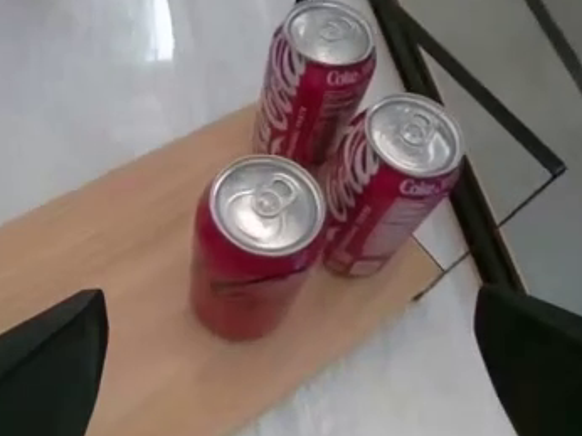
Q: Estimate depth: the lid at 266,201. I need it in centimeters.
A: 25.6cm
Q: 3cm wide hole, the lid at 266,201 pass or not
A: No
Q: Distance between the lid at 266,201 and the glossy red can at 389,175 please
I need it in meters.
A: 0.071m
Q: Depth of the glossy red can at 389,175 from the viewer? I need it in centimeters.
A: 28.0cm
